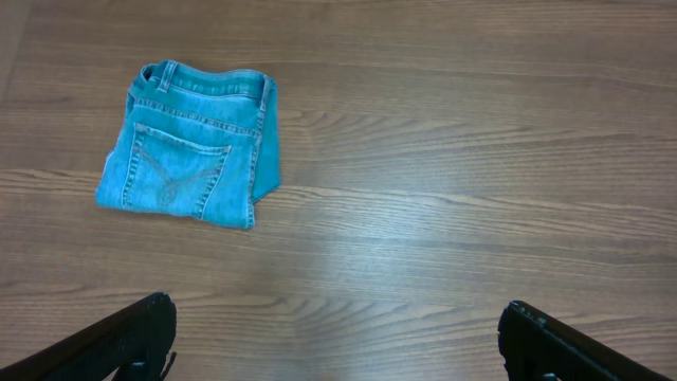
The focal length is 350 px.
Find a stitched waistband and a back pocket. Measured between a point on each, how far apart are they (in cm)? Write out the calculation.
Stitched waistband: pixel (243, 83), depth ≈ 48.4 cm
Back pocket: pixel (175, 165), depth ≈ 48.0 cm
Offset across the image ≈ 15.1 cm
Depth offset = 48.4 - 48.0 = 0.4 cm
Straight-line distance = sqrt(offset across the image^2 + depth offset^2) = sqrt(15.1^2 + 0.4^2) = 15.1 cm
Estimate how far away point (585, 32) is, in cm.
60.2
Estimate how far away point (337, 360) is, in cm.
46.7
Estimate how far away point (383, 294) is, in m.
0.488
